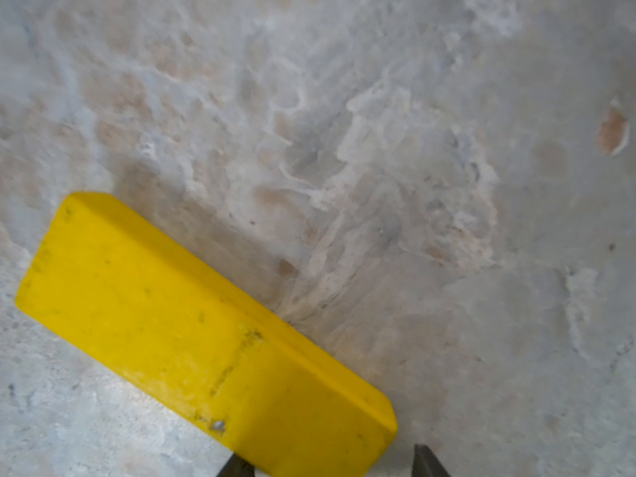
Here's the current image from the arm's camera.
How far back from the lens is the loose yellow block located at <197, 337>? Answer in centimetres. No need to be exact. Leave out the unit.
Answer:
7
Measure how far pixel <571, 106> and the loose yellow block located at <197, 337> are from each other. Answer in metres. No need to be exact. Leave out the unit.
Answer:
0.10
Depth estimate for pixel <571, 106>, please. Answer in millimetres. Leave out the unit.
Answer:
84
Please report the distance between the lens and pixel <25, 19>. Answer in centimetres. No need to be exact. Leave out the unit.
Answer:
9
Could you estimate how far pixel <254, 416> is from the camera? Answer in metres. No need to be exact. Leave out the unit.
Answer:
0.08
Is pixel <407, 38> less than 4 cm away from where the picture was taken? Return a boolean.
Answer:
false
